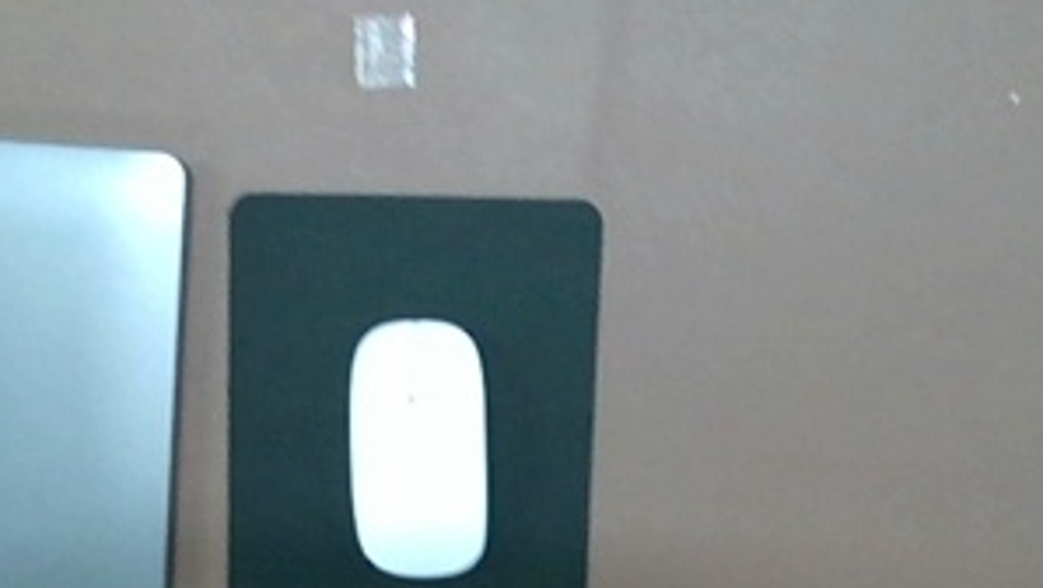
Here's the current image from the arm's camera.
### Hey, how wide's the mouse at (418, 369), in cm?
5.9 cm.

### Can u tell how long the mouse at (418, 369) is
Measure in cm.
11.5 cm.

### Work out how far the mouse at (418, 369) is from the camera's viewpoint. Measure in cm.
59.6 cm.

